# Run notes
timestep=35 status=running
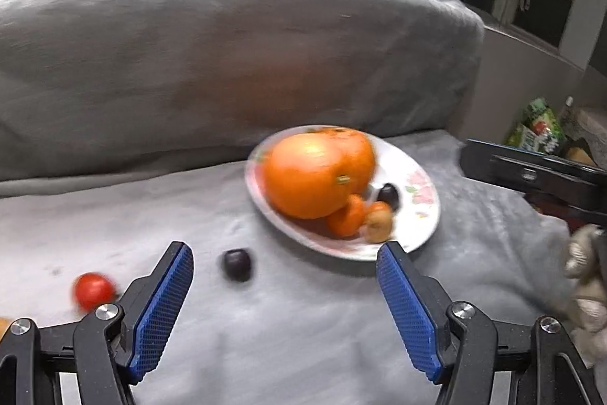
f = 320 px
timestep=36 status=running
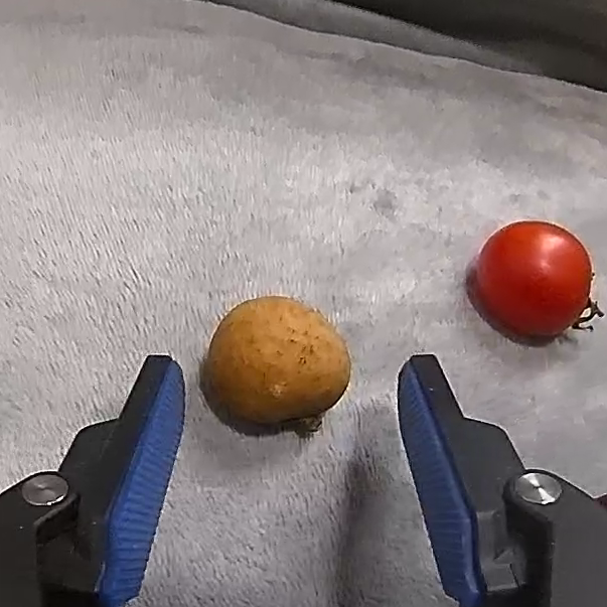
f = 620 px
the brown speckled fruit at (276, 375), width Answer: 2.9 cm
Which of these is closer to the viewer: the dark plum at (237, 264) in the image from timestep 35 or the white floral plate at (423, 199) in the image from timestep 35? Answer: the dark plum
